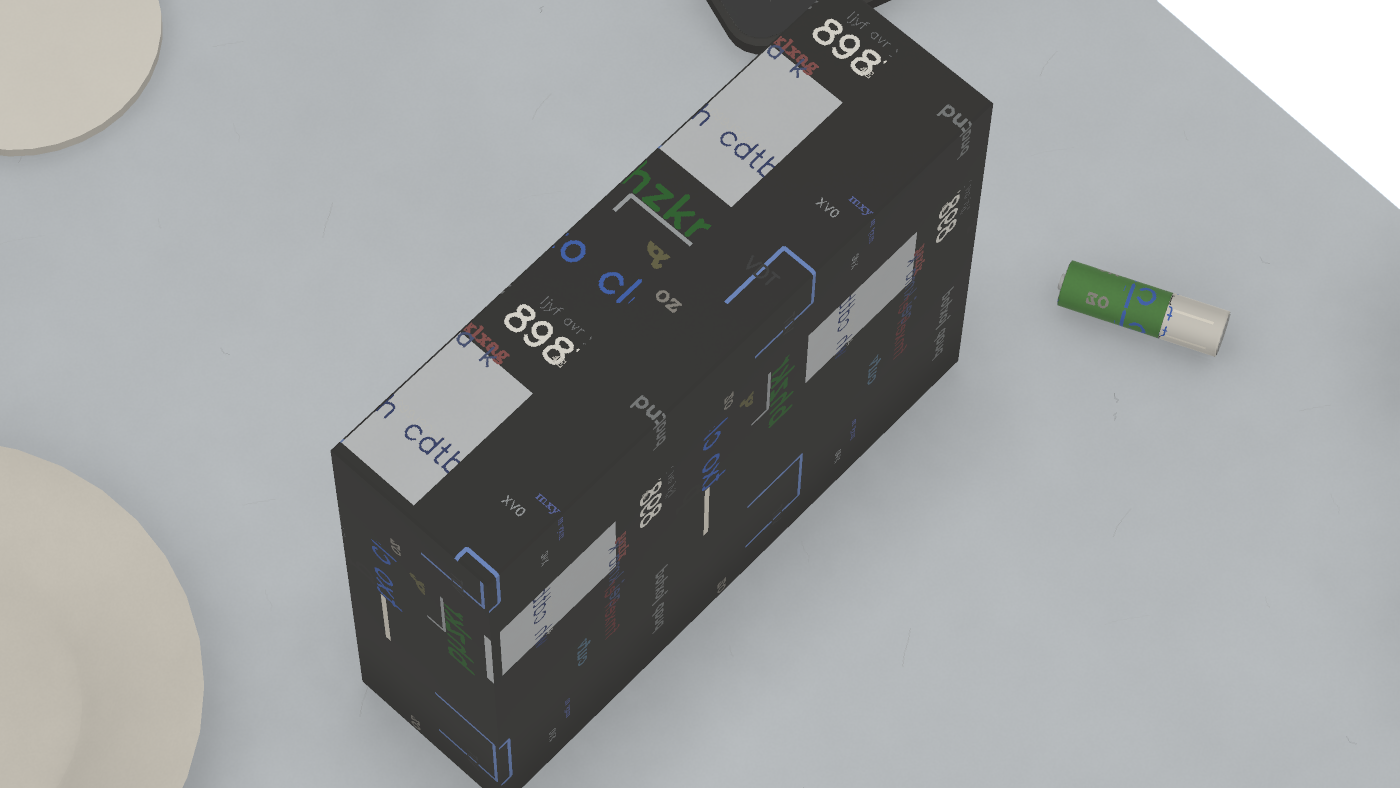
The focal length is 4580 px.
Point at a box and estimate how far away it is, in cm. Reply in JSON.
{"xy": [662, 391], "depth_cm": 118.9}
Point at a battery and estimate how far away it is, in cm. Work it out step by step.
Position in the image: (1143, 308)
Edge pixels: (1059, 281), (1224, 334)
Apparent span = sqrt((1224 - 1059)^2 + (334 - 281)^2) = 173 px
Physical span: about 5.1 cm
Depth = focal length * physical span / apparent span = 4580 * 5.1 / 173 = 135.0 cm
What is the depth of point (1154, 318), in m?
1.360
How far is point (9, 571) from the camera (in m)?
1.326
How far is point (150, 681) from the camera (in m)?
1.304
